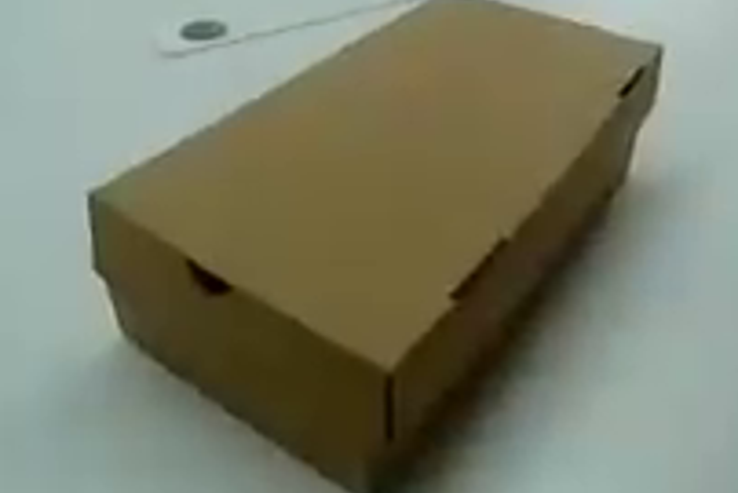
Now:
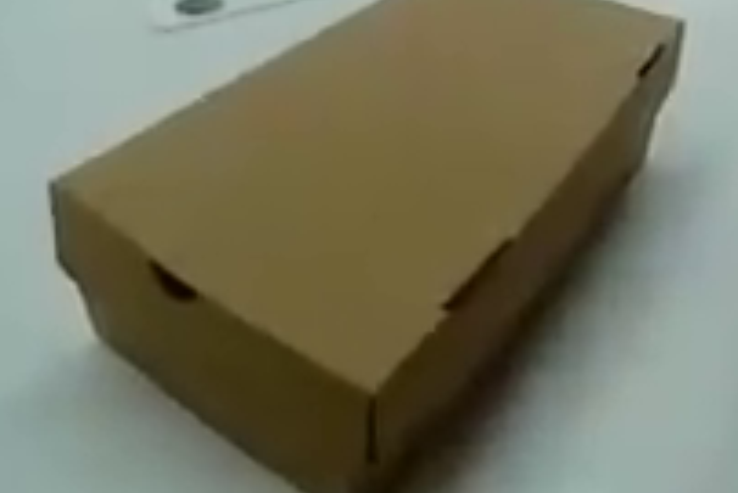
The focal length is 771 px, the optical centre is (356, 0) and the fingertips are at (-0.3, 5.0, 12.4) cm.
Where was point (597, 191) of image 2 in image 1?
[582, 202]
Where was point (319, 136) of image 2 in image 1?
[335, 149]
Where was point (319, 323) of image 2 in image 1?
[341, 309]
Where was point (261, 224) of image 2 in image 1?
[286, 226]
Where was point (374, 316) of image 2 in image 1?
[389, 303]
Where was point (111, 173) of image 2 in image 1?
[144, 185]
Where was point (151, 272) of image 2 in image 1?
[187, 270]
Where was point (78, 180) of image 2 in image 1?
[115, 192]
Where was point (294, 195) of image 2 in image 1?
[314, 200]
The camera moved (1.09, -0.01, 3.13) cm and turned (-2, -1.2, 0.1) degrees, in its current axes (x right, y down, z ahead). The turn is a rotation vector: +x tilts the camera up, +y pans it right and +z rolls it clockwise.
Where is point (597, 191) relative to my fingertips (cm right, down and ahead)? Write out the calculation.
Match in image 1: (582, 202)
Lens distortion: too large to triangulate
Depth ~ 34.4 cm
Right of the camera ~ 11.3 cm
Down from the camera ~ 9.0 cm
From the fingertips = (right, down, depth) - fingertips = (11.3, 9.0, 34.4) - (-0.3, 5.0, 12.4) = (11.6, 4.0, 22.0) cm
Between the fingers? no
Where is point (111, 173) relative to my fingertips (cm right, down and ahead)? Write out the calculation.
Match in image 1: (144, 185)
Lens distortion: noticeable, but triangulation still works here
Corrected for the turn = (144, 185) rotated by (2, 1.2, -0.1) degrees = (163, 156)
Disparity in x = 163 - 111 = 52 px
Pixels from centre = 163 - 356 = -193 px
Depth = (focal length * move right - pixels from centre * move ahead) / disparity = (771 * 1.09 - (-193) * 3.13) / 52 = (840.39 - (-604.09)) / 52 = 1444.48 / 52 = 27.8 cm
Right of the camera ~ -9.3 cm
Down from the camera ~ 6.6 cm
From the fingertips = (right, down, depth) - fingertips = (-9.3, 6.6, 27.8) - (-0.3, 5.0, 12.4) = (-9.0, 1.6, 15.4) cm
Between the fingers? no
